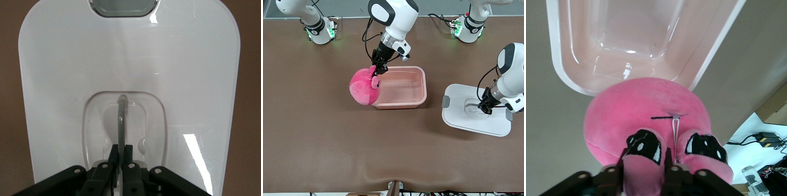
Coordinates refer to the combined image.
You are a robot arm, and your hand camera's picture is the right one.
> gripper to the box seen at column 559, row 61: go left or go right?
left
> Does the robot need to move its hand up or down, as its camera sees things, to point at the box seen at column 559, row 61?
up
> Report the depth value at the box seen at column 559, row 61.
8.5 inches
